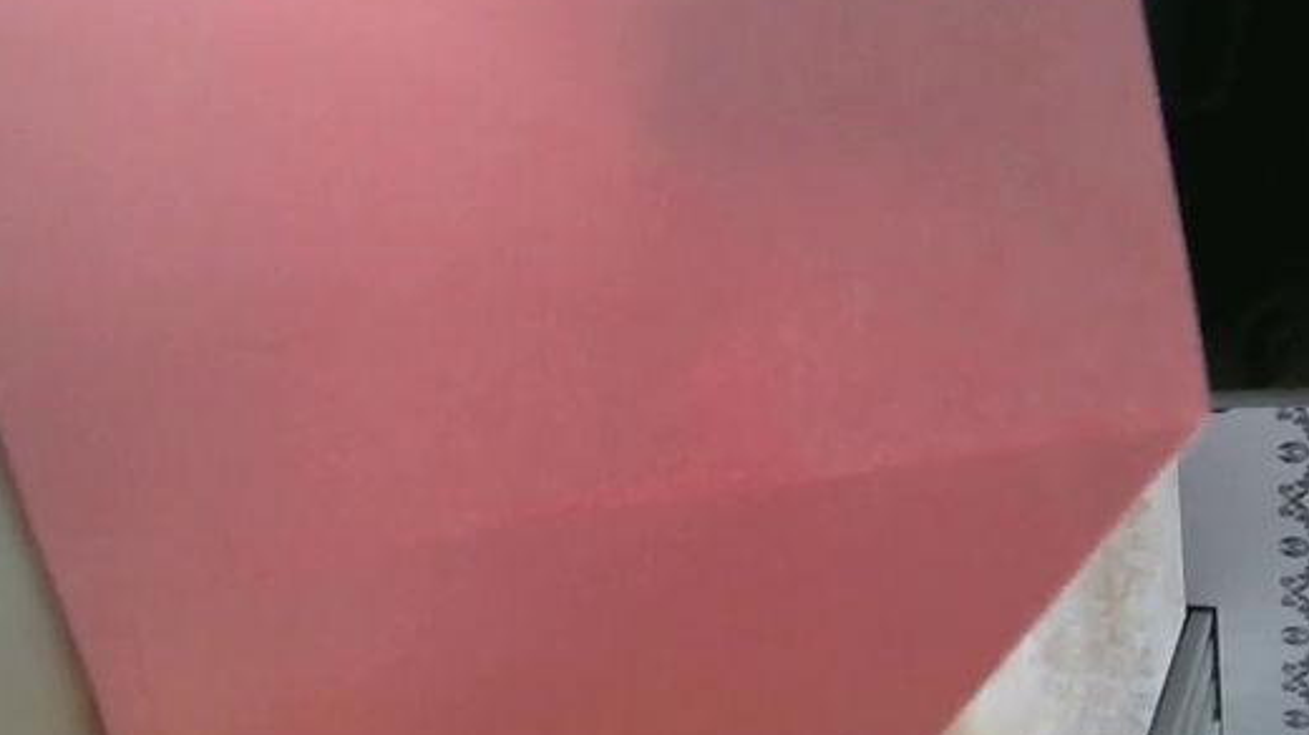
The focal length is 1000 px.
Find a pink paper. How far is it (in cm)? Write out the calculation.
Location: (577, 338)
Endpoints: (21, 488), (1136, 488)
Size in pixels = 1136 - 21 = 1115 px
Real size ≈ 8.9 cm
Depth = focal length × real size / size in pixels = 1000 × 8.9 / 1115 = 8.0 cm
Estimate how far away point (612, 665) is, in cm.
8.2
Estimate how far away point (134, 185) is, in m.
0.08
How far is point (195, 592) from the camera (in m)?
0.08
